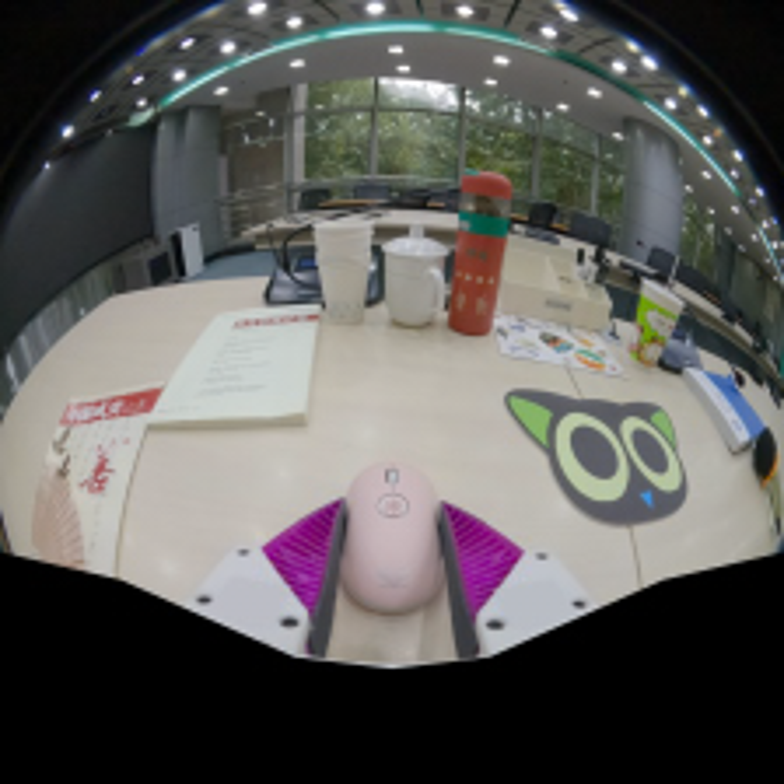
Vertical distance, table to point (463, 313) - 3.1 centimeters.
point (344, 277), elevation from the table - 7.1 centimeters.
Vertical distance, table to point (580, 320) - 1.7 centimeters.
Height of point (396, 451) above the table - 0.0 centimeters.
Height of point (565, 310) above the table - 2.7 centimeters.
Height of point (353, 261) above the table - 9.2 centimeters.
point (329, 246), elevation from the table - 11.4 centimeters.
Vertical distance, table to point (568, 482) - 0.0 centimeters.
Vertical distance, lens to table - 18.9 centimeters.
